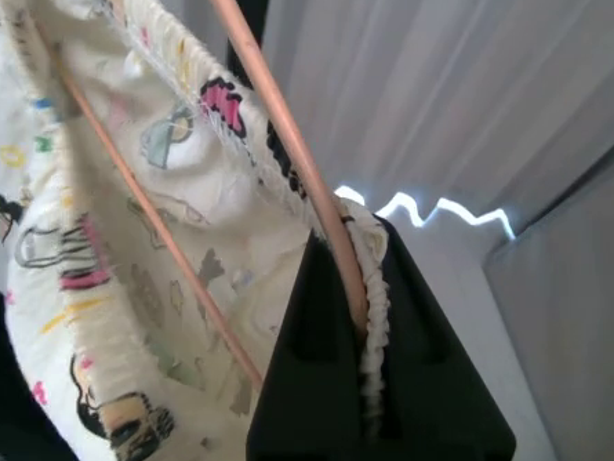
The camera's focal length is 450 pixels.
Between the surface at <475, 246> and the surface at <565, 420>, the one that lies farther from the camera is the surface at <475, 246>.
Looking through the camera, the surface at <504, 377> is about 51 inches away.
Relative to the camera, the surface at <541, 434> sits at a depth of 48 inches.
